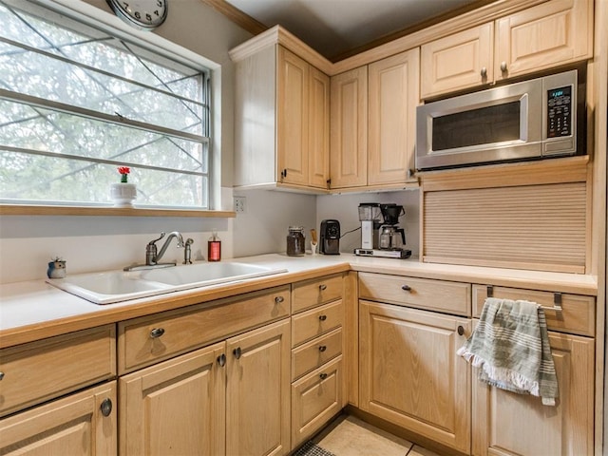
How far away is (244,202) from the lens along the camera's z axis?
2.21m

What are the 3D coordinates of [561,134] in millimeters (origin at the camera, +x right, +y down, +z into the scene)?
(1145, -415, 1429)

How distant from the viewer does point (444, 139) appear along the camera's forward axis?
5.80ft

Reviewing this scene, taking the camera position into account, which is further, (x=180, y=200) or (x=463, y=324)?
(x=180, y=200)

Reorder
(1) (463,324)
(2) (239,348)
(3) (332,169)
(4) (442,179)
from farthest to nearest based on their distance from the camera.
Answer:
1. (3) (332,169)
2. (4) (442,179)
3. (1) (463,324)
4. (2) (239,348)

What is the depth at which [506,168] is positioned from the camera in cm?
164

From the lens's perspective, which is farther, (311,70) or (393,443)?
(311,70)

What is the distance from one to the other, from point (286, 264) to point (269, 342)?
0.51 m

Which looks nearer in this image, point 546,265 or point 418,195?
point 546,265

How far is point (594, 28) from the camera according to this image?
145cm

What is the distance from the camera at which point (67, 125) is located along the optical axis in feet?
4.95

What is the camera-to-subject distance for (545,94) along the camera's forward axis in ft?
4.78

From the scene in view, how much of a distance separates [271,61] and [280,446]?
205 centimetres

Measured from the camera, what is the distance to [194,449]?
3.71 feet

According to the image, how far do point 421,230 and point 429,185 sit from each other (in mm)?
280

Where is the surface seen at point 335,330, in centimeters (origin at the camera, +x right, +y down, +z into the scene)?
(18, 58, 182)

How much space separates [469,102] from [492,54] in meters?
0.29

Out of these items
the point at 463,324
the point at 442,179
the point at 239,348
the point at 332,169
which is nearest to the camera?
the point at 239,348

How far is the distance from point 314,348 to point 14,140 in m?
1.66

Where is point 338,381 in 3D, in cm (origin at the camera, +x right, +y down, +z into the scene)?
(20, 88, 185)

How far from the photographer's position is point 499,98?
1.58m

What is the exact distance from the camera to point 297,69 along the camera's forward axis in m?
2.05

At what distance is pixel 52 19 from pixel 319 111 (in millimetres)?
1490
